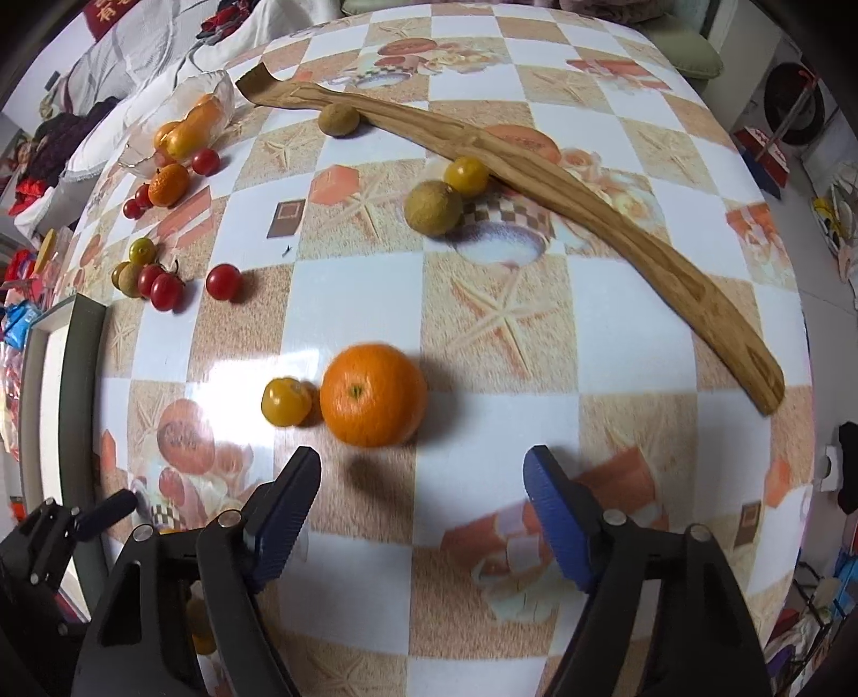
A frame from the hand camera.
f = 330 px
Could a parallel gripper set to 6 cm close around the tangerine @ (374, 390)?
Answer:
Yes.
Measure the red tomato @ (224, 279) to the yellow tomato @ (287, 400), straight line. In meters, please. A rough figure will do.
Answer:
Approximately 0.08 m.
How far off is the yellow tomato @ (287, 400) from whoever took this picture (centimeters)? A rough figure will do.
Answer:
Approximately 12 cm.
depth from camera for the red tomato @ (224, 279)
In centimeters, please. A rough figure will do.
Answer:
Approximately 14 cm.
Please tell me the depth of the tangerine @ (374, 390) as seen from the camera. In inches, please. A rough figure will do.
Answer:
Approximately 4 in.
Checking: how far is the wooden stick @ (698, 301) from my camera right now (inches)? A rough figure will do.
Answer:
Approximately 4 in.
